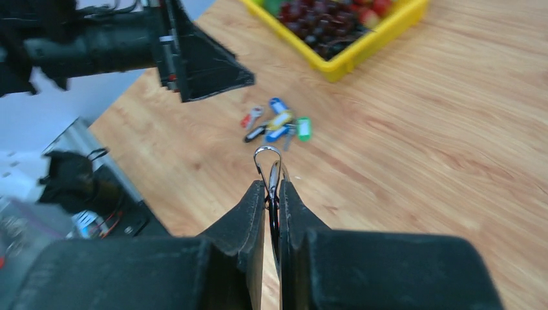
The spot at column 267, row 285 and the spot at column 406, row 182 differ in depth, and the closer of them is the spot at column 267, row 285.
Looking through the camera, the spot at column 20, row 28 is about 234 millimeters away.
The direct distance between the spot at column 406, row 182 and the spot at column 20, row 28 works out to 462 millimeters.
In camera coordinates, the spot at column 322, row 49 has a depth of 497 millimeters.
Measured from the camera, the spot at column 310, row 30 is 500 millimeters away.
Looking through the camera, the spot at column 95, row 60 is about 264 millimeters away.
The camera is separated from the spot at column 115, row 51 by 265 millimeters.
